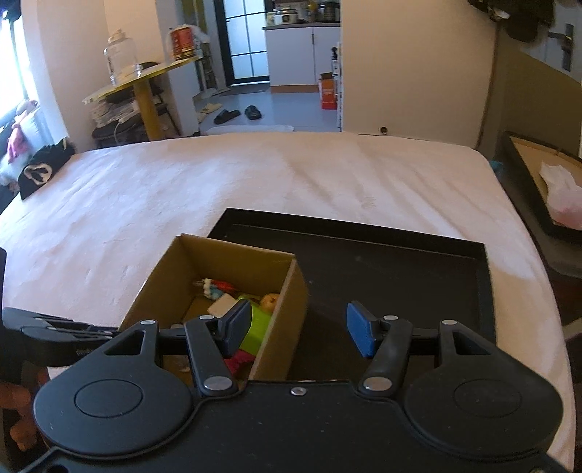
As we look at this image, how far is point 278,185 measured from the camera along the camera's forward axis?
0.53 meters

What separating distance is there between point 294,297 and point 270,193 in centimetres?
29.9

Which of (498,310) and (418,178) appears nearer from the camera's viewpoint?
(498,310)

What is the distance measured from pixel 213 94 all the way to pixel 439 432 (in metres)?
3.41

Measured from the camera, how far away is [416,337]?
0.08m

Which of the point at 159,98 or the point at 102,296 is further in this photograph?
the point at 159,98

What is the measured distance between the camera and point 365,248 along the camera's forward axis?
0.39 metres

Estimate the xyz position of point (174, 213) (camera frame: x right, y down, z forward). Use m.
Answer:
(-0.244, -0.052, 0.489)

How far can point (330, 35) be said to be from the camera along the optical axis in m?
2.00

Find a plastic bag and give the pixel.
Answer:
(562, 197)

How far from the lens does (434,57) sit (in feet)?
3.66

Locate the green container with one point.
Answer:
(256, 329)

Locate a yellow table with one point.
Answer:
(142,84)

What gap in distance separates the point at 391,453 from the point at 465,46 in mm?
1743

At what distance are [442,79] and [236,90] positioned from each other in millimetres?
2375

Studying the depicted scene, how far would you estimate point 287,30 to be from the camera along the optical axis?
6.658ft

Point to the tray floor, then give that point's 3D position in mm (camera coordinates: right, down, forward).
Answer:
(393,277), at (128, 50, 348)

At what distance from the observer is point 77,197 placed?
0.60 metres

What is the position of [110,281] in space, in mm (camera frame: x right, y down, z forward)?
(-323, 70, 377)

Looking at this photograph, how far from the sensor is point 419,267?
1.160 feet

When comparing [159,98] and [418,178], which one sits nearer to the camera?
[418,178]
